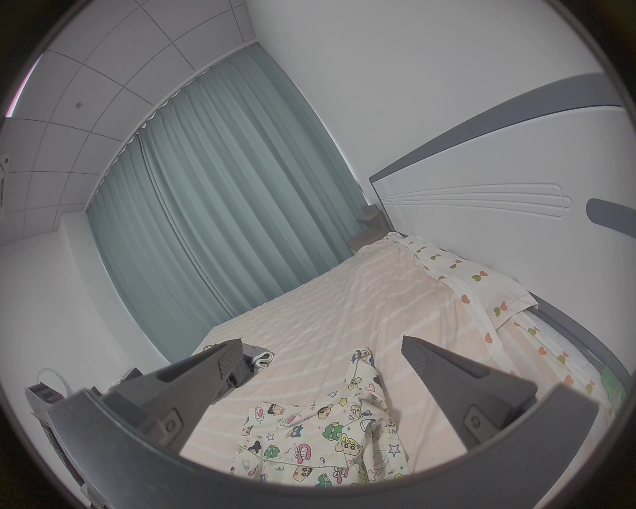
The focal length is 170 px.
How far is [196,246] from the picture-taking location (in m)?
1.477

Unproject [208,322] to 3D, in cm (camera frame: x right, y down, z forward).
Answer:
(-125.0, 77.2, 167.5)

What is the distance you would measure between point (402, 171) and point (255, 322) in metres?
1.271

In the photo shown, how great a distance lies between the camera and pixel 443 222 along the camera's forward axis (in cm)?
54.5

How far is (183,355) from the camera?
5.823 ft

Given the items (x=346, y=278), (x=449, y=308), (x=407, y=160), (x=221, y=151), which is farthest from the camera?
(x=221, y=151)

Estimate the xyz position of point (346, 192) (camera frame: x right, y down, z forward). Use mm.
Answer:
(272, -578, 1525)

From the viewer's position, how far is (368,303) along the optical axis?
57.7 cm

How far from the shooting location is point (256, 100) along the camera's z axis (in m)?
1.224

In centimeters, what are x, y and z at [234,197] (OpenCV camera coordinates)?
(-75.0, -51.6, 141.5)

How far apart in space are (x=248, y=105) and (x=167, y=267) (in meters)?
1.867

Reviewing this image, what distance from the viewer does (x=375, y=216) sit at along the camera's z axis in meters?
1.280

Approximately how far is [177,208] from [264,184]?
0.948m

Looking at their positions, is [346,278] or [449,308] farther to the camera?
[346,278]

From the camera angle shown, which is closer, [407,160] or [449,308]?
[449,308]

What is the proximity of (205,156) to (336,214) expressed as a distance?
1381mm

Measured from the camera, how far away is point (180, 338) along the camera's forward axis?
5.638 ft

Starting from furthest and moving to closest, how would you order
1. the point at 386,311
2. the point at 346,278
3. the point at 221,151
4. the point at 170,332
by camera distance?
the point at 170,332
the point at 221,151
the point at 346,278
the point at 386,311

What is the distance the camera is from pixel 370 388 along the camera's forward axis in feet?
0.974

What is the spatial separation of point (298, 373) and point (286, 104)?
1962 mm

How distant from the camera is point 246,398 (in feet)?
1.644

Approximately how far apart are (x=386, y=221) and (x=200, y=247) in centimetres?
171.9
